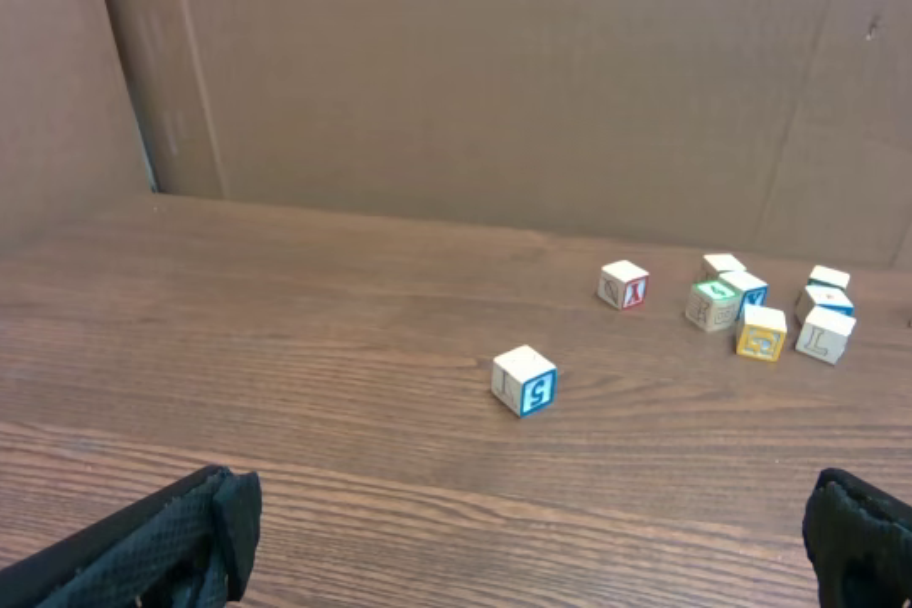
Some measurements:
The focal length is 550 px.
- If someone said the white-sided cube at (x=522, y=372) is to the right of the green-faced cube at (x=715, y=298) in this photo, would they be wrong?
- Yes
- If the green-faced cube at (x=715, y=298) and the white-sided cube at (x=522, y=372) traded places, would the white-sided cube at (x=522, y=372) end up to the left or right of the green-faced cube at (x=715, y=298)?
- Right
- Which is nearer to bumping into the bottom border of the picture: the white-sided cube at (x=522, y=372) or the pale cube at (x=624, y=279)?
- The white-sided cube
